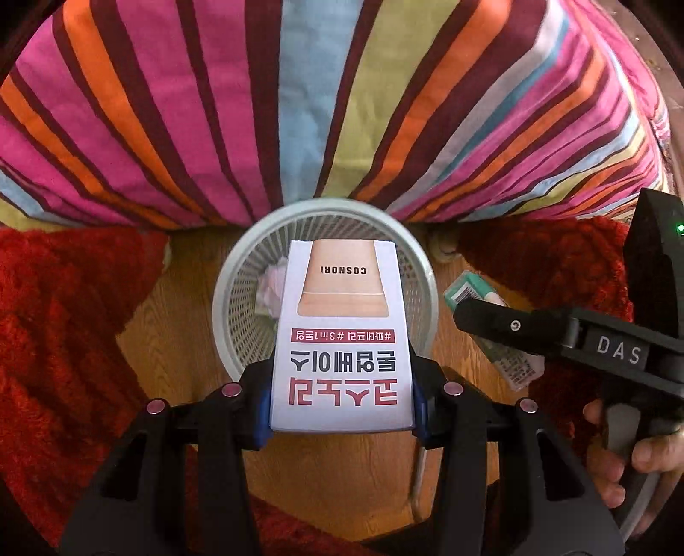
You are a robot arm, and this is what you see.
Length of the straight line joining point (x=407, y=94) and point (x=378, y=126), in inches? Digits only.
1.2
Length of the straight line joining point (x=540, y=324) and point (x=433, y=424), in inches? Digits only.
2.5
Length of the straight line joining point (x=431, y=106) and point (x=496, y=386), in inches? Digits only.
29.9
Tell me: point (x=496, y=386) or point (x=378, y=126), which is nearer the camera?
point (x=378, y=126)
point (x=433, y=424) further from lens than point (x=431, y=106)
nope
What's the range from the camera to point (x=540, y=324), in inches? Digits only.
3.3
